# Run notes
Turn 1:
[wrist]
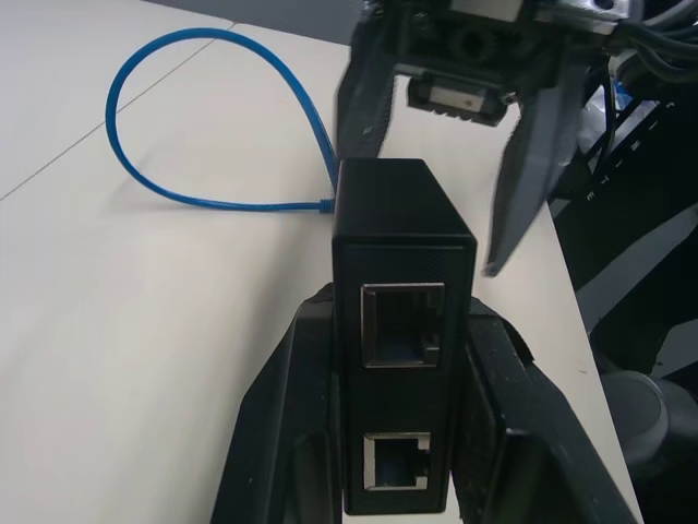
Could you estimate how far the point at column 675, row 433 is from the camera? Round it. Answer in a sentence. The depth of the point at column 675, row 433 is 36 cm.
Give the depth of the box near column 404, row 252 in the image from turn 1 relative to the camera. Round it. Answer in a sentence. The box near column 404, row 252 in the image from turn 1 appears at a camera distance of 6 cm.
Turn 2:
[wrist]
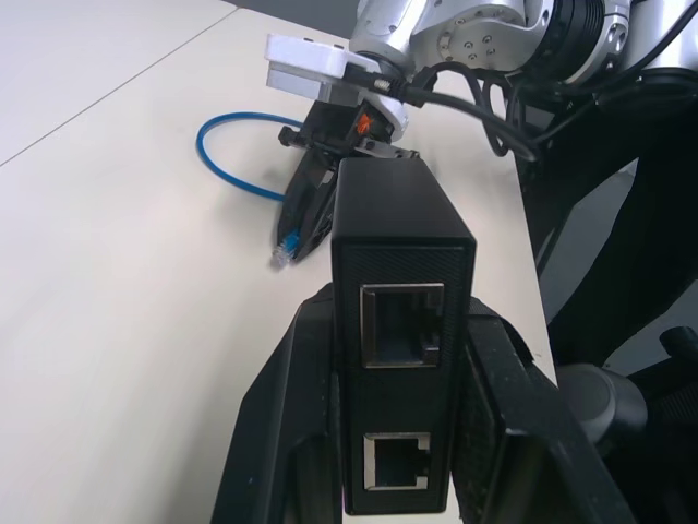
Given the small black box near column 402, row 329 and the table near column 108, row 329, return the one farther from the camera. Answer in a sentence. Comparing how far the small black box near column 402, row 329 and the table near column 108, row 329 are from the camera, the farther is the table.
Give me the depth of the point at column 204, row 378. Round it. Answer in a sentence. The depth of the point at column 204, row 378 is 21 cm.
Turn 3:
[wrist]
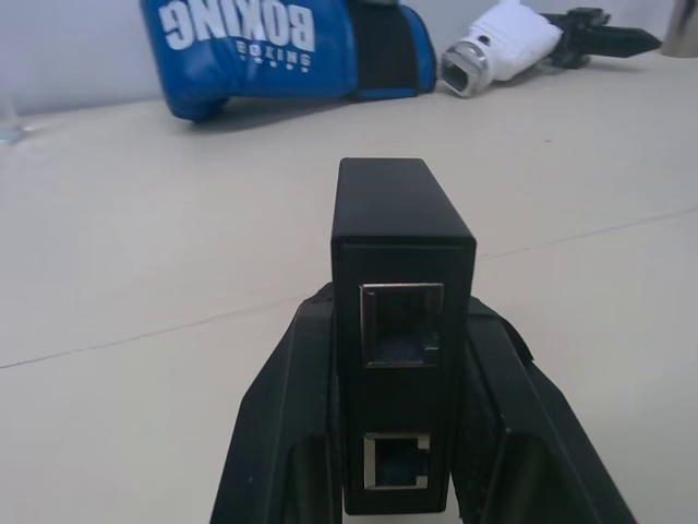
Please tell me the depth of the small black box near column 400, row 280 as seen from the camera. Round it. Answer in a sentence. The range from the camera to the small black box near column 400, row 280 is 6 cm.
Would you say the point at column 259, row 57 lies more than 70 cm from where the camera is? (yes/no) no
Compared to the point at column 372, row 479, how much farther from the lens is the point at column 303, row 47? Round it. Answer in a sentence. Depth-wise, the point at column 303, row 47 exceeds the point at column 372, row 479 by 30 cm.
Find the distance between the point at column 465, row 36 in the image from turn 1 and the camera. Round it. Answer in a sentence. The distance between the camera and the point at column 465, row 36 in the image from turn 1 comes out to 14 cm.
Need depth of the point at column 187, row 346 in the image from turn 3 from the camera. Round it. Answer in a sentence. In camera coordinates, the point at column 187, row 346 in the image from turn 3 has a depth of 18 cm.
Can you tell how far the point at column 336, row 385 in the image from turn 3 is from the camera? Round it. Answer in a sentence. From where the picture was taken, the point at column 336, row 385 in the image from turn 3 is about 7 cm away.
